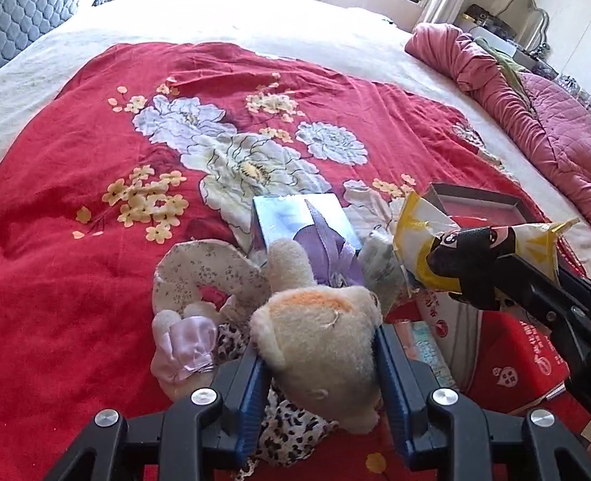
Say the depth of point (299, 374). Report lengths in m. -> It's roughly 0.099 m from the lens.
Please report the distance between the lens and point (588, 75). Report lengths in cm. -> Approximately 160.4 cm.
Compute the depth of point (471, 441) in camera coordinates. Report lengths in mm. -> I'd estimate 55 mm.
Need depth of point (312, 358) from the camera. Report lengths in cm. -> About 9.9 cm from the camera.
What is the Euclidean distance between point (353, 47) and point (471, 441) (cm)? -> Roughly 106.9 cm in a straight line.
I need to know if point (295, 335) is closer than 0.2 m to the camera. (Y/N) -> Y
